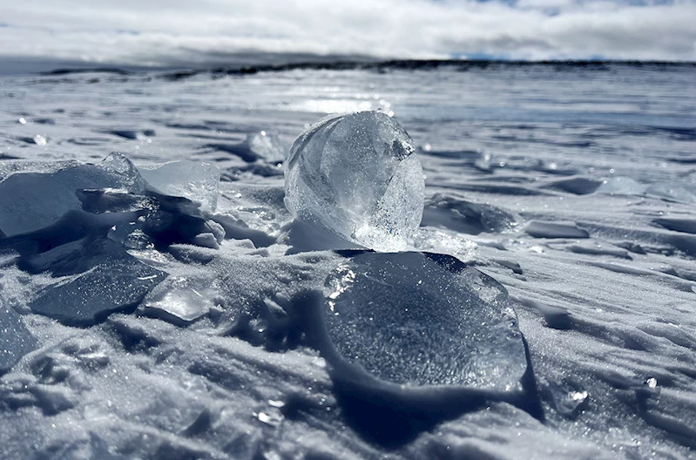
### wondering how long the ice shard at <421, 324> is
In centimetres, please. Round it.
18 cm

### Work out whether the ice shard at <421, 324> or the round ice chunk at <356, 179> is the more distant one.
the round ice chunk

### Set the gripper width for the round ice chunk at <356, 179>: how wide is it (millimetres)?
170 mm

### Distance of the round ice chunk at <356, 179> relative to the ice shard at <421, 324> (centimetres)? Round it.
21 cm

